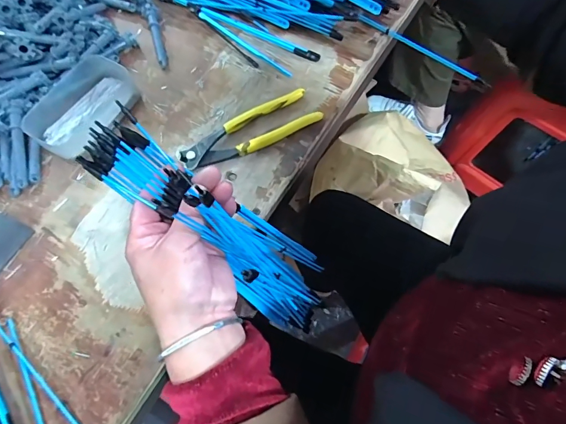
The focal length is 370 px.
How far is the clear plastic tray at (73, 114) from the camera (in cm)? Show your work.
Edge pixels: (41, 146), (123, 67)
True span ≈ 12.9 cm
Span in the image = √((123 - 41)² + (146 - 67)²) = 114 px
Distance = focal length × true span / span in the image = 370 × 12.9 / 114 = 41.9 cm
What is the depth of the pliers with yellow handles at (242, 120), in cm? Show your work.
Edge pixels: (178, 153), (304, 96)
True span ≈ 15.5 cm
Span in the image = √((304 - 178)² + (153 - 96)²) = 138 px
Distance = focal length × true span / span in the image = 370 × 15.5 / 138 = 41.6 cm
